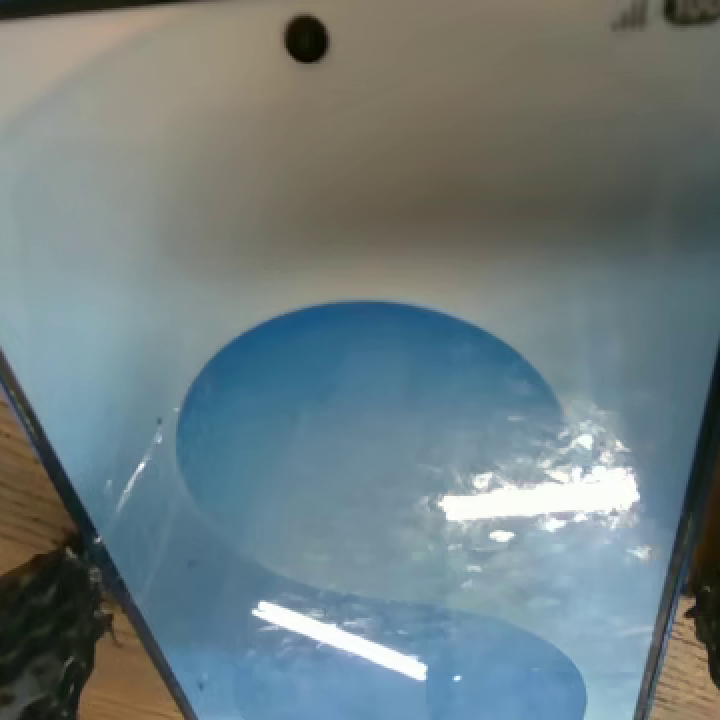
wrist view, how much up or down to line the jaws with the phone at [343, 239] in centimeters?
up: 5.5 cm
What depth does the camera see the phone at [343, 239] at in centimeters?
~6.5 cm
